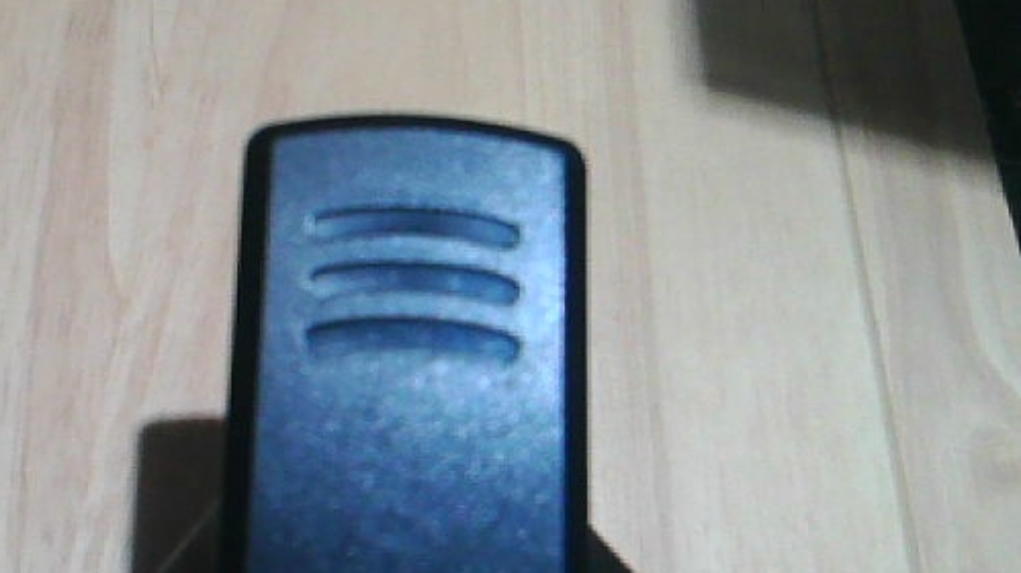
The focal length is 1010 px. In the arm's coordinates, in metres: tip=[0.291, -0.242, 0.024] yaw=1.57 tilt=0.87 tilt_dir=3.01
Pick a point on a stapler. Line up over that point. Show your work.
Stapler: at (406, 477)
Spot straight below the gripper: (390, 563)
Error right in the picture ≈ -0.007 m
Error up in the picture ≈ -0.005 m, ignoring height (the point only appears above the landing spot because of the viewpoint)
Picture right, in the arm's axes = (cos(yaw), sin(yaw)) = (cos(1.57), sin(1.57)) = (0.001, 1.000)
Picture up, in the arm's axes = (-sin(yaw), cos(yaw)) = (-1.000, 0.001)
Move = error right × picture right + error up × picture up = -0.007 × (0.001, 1.000) + (-0.005) × (-1.000, 0.001) = (0.005, -0.007) m
Target = tip + move = (0.291, -0.242) + (0.005, -0.007) = (0.296, -0.249) m
Distance to move = √(0.005² + (-0.007)²) = 0.009 m
Lined up to begin with (within 0.02 m)? 0.009 < 0.02, so yes
